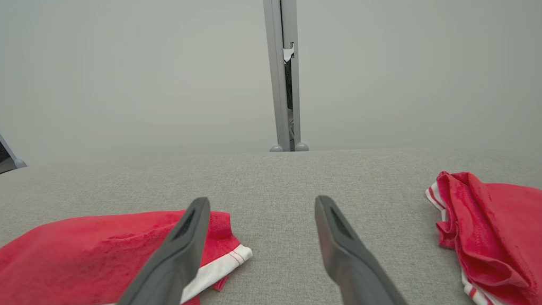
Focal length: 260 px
1. Point to any garment, then give the depth in centimetres.
x=62, y=261, 19.2 cm
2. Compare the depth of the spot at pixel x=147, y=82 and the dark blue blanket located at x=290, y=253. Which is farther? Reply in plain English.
I can't see the dark blue blanket here.
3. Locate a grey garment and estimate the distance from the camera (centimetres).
I don't see the grey garment anywhere in the frame.
